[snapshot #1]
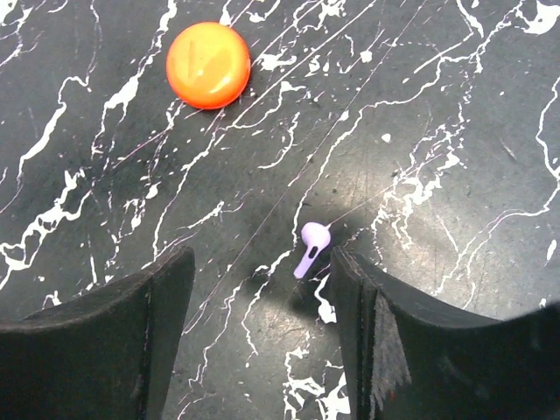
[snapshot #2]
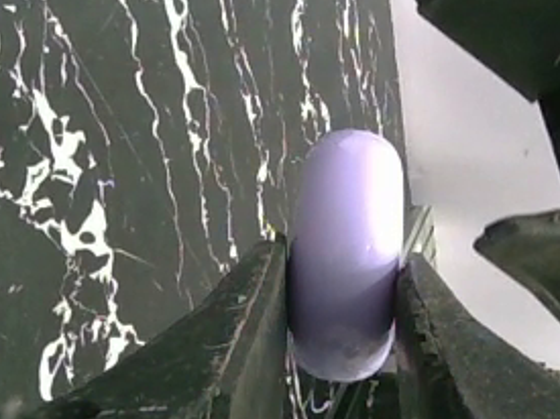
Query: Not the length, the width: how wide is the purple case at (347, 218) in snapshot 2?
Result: Around 2.0 centimetres across.
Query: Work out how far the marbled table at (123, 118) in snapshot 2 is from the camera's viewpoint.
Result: Maybe 32.4 centimetres.
